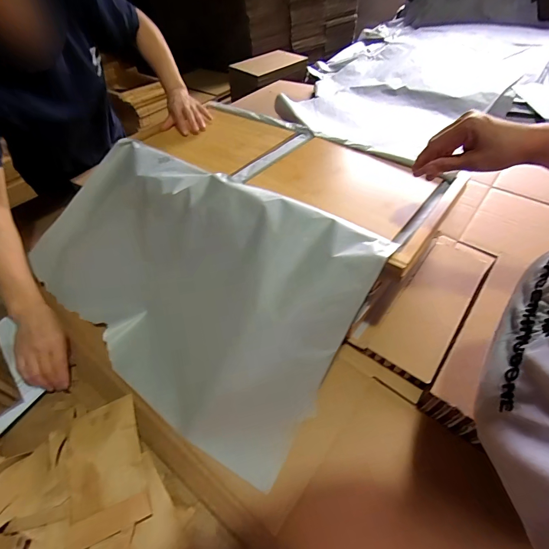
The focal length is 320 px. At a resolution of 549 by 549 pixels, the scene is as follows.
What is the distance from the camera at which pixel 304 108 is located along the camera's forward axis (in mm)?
1166

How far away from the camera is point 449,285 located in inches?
24.62

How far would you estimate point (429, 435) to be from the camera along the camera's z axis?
1.550ft

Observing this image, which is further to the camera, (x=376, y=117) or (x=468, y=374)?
(x=376, y=117)

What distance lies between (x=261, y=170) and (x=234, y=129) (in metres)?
0.205

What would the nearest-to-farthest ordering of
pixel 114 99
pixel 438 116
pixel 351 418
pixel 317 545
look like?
pixel 317 545
pixel 351 418
pixel 438 116
pixel 114 99

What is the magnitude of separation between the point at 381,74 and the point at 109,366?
1.570 meters

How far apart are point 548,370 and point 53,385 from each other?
2.247 ft

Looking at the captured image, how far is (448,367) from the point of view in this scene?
0.472 m

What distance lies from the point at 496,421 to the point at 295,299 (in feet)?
0.857

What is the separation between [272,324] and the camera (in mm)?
461

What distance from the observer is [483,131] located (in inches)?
15.82

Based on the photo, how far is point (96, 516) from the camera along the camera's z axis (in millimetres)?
409

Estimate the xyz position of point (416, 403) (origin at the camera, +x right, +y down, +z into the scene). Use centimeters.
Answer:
(22.1, 20.0, 49.9)

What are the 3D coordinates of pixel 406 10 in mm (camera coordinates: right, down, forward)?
(874, -1751, 2133)

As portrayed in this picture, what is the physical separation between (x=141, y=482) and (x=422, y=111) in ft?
4.517

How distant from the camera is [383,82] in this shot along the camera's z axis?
4.484ft

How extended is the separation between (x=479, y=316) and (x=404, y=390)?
0.169m

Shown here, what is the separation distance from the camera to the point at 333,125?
1.194 m

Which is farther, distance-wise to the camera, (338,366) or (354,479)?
(338,366)

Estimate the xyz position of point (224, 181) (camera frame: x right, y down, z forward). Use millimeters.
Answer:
(-92, -173, 594)

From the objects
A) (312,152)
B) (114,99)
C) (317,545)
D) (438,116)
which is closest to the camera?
(317,545)

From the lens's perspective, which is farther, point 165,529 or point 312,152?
point 312,152
